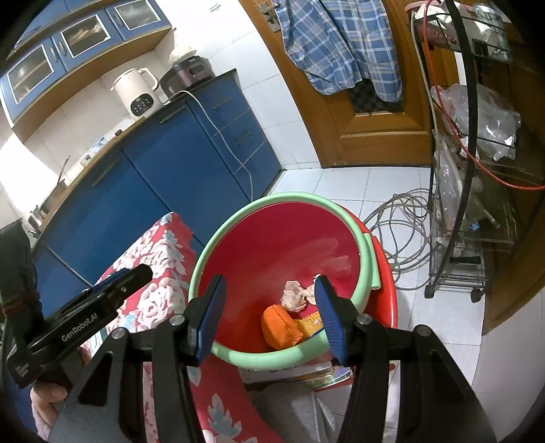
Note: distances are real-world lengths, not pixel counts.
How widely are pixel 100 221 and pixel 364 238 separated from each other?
0.812 meters

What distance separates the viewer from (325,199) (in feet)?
0.920

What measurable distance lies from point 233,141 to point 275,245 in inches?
33.84

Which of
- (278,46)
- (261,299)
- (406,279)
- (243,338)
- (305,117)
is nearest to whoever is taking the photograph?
(243,338)

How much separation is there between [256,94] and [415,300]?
4.157ft

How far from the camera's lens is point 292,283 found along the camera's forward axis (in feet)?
1.464

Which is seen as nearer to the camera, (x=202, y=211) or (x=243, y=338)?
(x=243, y=338)

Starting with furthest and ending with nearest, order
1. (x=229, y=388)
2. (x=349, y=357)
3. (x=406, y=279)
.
(x=406, y=279)
(x=229, y=388)
(x=349, y=357)

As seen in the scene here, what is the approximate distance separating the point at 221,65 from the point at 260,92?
0.313 m

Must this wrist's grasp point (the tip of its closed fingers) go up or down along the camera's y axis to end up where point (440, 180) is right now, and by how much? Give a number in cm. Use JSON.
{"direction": "up", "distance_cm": 15.6}

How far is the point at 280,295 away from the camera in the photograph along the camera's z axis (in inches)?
17.81

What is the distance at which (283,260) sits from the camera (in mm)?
408

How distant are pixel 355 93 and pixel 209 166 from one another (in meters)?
0.794

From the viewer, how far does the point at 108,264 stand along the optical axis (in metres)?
0.608

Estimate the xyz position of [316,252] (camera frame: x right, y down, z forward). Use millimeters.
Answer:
(82, 49, 374)

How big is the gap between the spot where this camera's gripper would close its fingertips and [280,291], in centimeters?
34.2

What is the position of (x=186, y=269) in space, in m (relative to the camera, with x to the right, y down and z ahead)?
(-0.159, 0.082, 0.368)

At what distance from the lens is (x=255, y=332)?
14.55 inches

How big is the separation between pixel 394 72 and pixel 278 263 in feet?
2.774

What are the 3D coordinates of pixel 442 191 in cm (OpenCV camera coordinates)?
(43.2, -8.7, 39.1)

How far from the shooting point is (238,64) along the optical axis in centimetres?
91.3

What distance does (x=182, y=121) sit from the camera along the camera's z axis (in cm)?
79.9

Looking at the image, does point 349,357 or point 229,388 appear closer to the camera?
point 349,357

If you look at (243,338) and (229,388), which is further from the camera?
(243,338)

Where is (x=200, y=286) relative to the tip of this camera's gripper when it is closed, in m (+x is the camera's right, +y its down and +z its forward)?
(-0.103, 0.051, 0.155)

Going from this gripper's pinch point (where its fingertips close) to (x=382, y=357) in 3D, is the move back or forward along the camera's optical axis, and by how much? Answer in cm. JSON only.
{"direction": "back", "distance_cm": 7.6}

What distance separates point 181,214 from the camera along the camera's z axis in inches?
33.93
